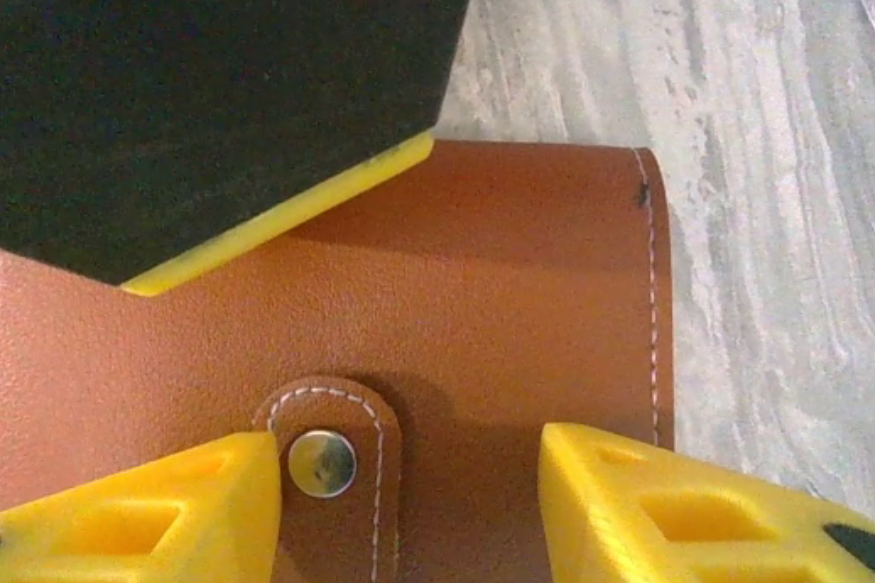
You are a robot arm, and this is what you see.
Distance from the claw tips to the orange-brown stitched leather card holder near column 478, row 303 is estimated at twenty-three millimetres.
